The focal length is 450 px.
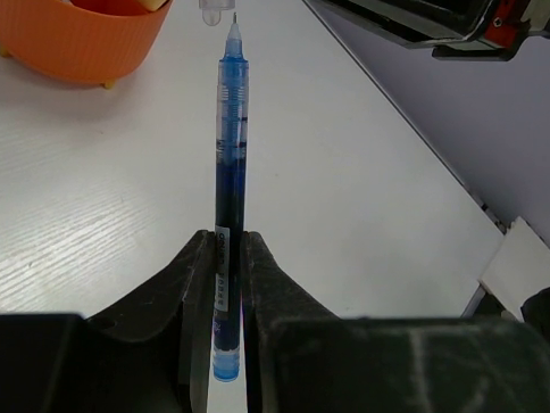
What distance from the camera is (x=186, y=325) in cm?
8.3

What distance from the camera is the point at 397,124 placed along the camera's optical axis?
2.119 feet

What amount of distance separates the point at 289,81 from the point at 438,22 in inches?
17.94

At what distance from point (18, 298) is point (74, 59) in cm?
18.7

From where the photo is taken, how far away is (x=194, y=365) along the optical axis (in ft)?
0.30

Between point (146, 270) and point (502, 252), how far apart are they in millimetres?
487

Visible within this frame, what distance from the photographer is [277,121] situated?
1.661ft

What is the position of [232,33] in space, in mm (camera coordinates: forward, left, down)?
(131, 13, -52)

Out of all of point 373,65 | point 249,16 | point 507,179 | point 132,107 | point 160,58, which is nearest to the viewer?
point 132,107

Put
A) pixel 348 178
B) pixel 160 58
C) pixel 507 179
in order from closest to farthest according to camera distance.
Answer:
pixel 160 58
pixel 348 178
pixel 507 179

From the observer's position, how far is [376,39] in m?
0.70

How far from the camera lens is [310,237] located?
44.3 cm

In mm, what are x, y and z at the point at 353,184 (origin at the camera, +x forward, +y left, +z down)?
(522, -91, -25)

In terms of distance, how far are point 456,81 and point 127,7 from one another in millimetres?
492

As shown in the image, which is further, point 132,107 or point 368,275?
point 368,275

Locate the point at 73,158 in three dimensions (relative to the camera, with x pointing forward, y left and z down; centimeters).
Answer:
(34.6, 16.2, -3.8)

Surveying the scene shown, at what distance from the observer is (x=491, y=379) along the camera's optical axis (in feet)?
0.11

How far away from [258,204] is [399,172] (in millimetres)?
238

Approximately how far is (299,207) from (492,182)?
1.238 feet

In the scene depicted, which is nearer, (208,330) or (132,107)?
(208,330)

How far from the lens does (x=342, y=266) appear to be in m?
0.45

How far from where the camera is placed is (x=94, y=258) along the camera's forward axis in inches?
12.48
